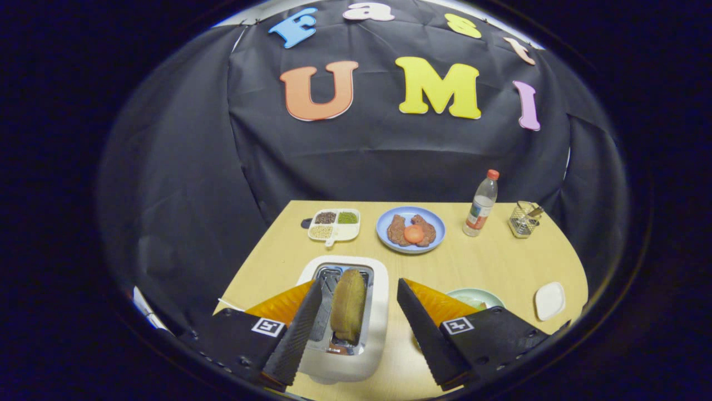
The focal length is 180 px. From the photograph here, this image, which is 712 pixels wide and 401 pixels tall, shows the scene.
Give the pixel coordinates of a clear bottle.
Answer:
(481, 203)

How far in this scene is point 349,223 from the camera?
22.11 inches

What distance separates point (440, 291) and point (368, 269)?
227mm

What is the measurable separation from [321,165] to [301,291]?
678 millimetres

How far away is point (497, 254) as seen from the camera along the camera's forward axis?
38.8 centimetres

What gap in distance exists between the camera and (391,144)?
0.67m

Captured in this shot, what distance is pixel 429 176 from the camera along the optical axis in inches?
28.55

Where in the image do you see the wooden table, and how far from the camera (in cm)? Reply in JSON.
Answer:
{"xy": [489, 267], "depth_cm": 35.4}

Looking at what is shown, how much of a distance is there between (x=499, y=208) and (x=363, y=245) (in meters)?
0.58

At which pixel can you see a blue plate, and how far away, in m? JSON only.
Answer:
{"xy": [410, 229], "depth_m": 0.498}

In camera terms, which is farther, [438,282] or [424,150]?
[424,150]

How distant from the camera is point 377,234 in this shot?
20.83 inches

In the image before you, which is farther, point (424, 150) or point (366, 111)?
point (424, 150)

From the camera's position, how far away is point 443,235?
1.509 feet

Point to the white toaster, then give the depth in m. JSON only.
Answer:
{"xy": [374, 312], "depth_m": 0.167}

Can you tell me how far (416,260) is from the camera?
0.42 meters

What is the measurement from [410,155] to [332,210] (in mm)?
397

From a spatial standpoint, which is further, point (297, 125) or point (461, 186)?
point (461, 186)

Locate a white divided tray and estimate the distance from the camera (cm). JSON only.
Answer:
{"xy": [335, 225], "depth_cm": 55.4}

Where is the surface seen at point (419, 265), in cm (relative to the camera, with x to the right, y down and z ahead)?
(14.4, 17.7, 40.5)

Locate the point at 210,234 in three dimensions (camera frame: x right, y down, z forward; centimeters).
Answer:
(-63.5, 14.9, 53.8)

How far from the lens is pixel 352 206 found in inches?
27.07

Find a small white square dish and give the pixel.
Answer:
(549, 301)
